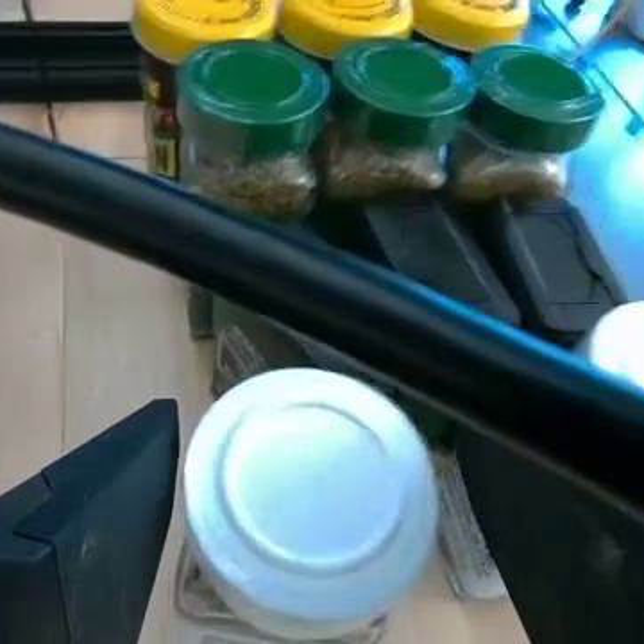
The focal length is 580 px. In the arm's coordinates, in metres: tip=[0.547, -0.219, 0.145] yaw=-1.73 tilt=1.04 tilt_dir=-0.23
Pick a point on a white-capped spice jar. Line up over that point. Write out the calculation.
White-capped spice jar: pixel (308, 492)
Spot straight below the gripper: (317, 424)
Offset right in the image ≈ -0.003 m
Offset up in the image ≈ -0.018 m
Image right, in the arm's axes = (cos(yaw), sin(yaw)) = (cos(-1.73), sin(-1.73)) = (-0.159, -0.987)
Image up, in the arm's axes = (-sin(yaw), cos(yaw)) = (0.987, -0.159)
Move = offset right * image right + offset up * image up = -0.003 * (-0.159, -0.987) + (-0.018) * (0.987, -0.159) = (-0.017, 0.006) m
New position = tip + move = (0.547, -0.219) + (-0.017, 0.006) = (0.530, -0.213) m
Length of the move = sqrt((-0.017)^2 + 0.006^2) = 0.018 m
Lined up to begin with (within 0.02 m)? 0.018 < 0.02, so yes
